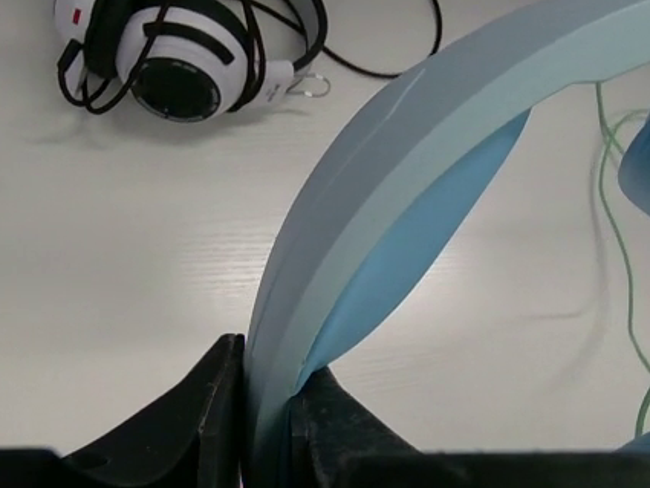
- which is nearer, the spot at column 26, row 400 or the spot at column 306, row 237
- The spot at column 306, row 237
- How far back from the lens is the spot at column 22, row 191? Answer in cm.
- 43.1 cm
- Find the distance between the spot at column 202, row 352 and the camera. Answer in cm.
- 43.6 cm
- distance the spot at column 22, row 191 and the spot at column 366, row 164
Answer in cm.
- 40.0 cm
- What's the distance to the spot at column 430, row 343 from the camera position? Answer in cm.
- 48.9 cm
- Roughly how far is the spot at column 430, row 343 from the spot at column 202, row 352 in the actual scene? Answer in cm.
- 18.4 cm
